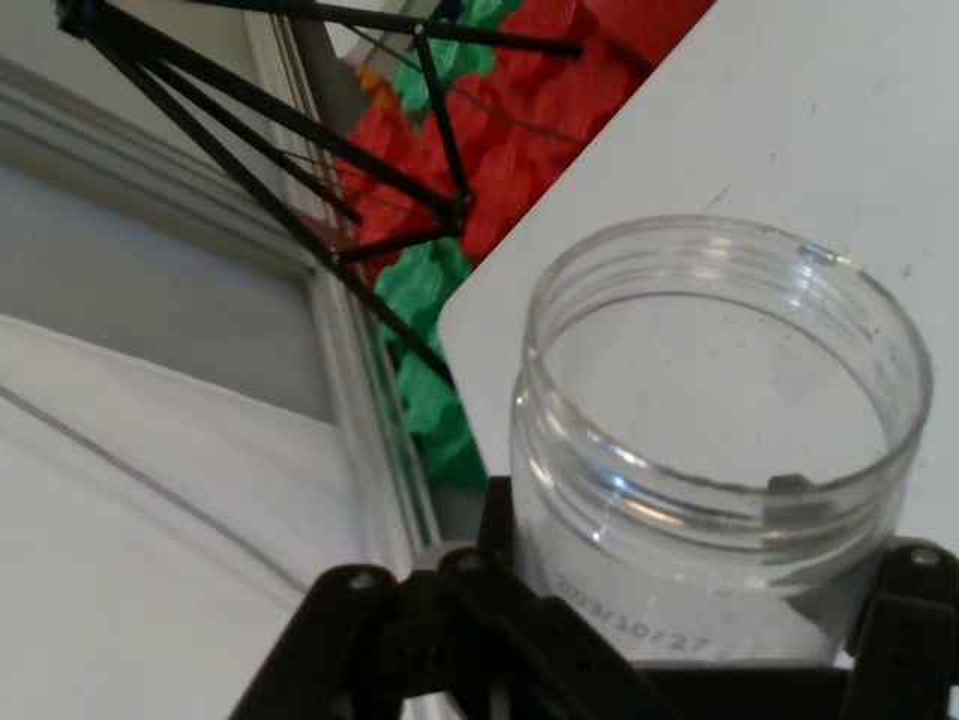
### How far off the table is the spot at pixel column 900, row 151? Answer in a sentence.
Its height is 0 mm.

